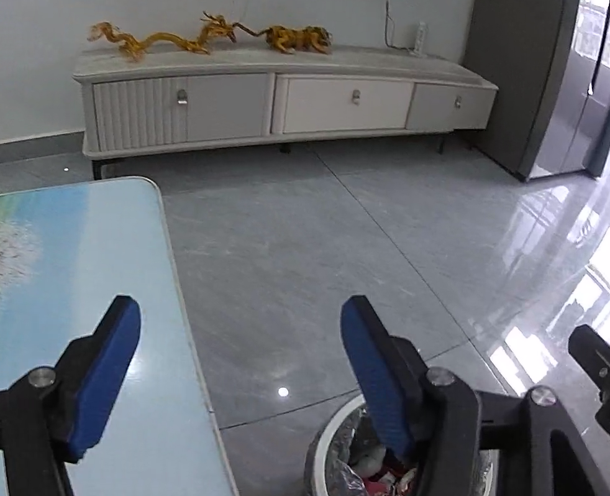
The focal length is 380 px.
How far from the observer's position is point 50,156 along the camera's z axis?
1.25 meters

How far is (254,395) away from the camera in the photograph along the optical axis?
0.73 meters

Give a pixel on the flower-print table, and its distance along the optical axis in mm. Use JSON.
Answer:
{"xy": [135, 466], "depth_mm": 202}

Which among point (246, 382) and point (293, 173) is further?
point (293, 173)

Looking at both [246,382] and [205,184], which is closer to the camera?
[246,382]

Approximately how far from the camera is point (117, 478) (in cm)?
19.2

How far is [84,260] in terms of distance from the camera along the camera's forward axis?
1.048 ft

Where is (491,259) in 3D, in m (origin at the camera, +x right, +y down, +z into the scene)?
(0.646, 0.055, 1.206)

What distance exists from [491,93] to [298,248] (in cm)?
132.1

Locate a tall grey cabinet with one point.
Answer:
(551, 18)

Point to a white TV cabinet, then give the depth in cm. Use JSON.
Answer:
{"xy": [284, 105], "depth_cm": 125.4}

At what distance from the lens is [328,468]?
0.40 metres

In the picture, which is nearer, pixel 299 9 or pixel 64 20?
pixel 64 20

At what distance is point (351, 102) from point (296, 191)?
0.41m

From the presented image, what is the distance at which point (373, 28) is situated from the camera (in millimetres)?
1473

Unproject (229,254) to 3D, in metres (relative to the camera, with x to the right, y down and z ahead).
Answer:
(-0.205, 0.019, 1.028)

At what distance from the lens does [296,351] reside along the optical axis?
32.86 inches

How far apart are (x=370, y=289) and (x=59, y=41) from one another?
4.317 feet

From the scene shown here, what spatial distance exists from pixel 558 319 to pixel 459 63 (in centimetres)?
145.7

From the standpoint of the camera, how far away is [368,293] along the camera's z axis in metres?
1.01
